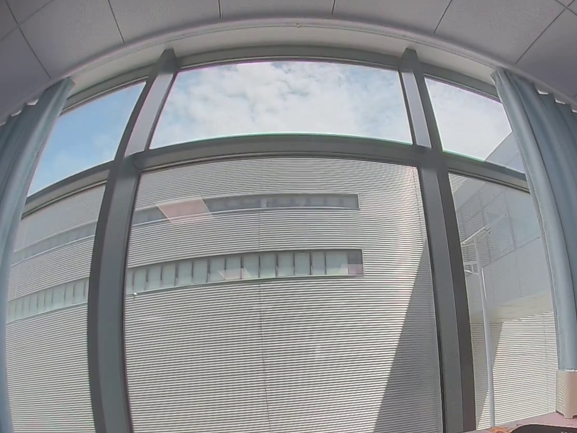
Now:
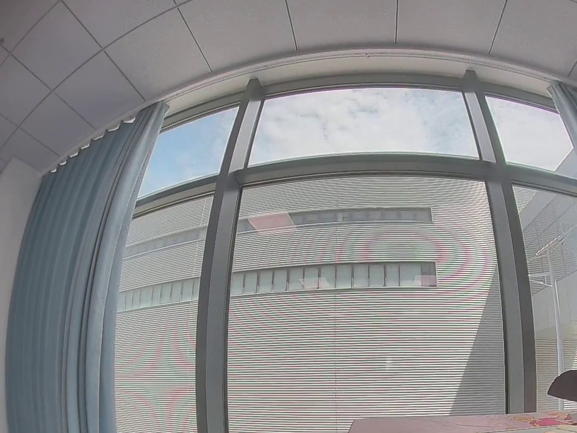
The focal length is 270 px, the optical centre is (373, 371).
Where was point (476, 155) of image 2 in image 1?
[410, 140]
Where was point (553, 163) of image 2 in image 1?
[486, 150]
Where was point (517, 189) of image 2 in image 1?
[452, 178]
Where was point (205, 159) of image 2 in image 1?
[105, 142]
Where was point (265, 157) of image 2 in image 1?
[173, 138]
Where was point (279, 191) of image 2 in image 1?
[182, 177]
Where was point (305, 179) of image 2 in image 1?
[213, 162]
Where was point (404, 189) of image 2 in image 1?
[327, 174]
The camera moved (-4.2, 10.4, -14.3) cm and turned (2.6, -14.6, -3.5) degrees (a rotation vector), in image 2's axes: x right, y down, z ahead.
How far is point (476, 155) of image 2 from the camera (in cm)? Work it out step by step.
In image 1: (410, 140)
Lens distortion: too large to triangulate
Depth by eye ~ 125.2 cm
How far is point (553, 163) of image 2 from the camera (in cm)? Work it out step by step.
In image 1: (486, 150)
Lens distortion: too large to triangulate
Depth by eye ~ 120.6 cm
